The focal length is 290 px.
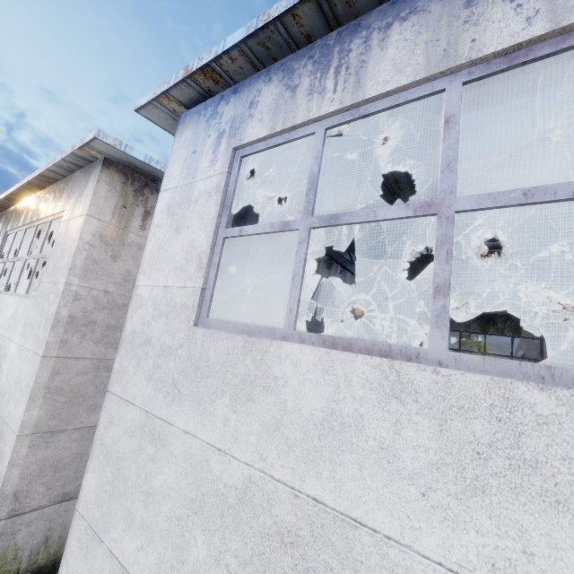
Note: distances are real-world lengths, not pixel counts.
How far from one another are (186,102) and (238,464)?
179 inches

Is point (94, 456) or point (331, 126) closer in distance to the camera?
point (331, 126)

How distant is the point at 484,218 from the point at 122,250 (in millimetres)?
8574

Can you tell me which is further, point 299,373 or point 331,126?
point 331,126

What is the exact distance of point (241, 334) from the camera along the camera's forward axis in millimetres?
2648

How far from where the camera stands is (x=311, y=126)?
2.79m

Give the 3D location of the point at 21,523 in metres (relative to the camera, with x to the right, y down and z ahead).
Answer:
(-4.59, 4.08, 4.95)

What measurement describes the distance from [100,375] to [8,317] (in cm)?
328

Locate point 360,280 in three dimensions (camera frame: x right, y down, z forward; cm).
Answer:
(247, -23, 968)

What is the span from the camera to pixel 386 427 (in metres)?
1.73

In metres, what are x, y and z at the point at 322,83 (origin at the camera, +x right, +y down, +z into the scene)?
(0.34, -1.96, 2.77)

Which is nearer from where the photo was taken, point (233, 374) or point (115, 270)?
point (233, 374)

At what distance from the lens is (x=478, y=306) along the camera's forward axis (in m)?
14.3

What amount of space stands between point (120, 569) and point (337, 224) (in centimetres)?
376

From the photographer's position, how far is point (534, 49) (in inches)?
72.3

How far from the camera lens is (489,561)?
1.35 metres

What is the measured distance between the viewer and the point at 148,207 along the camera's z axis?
6.64 meters

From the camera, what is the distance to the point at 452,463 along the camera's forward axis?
151 centimetres

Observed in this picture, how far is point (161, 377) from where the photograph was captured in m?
3.06

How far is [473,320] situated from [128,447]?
55.4ft

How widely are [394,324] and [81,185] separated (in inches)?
494

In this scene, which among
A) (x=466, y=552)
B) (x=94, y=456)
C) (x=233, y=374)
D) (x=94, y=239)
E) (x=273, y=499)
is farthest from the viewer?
(x=94, y=239)

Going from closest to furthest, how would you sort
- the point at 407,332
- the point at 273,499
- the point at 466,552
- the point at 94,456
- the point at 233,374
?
the point at 466,552, the point at 273,499, the point at 233,374, the point at 94,456, the point at 407,332
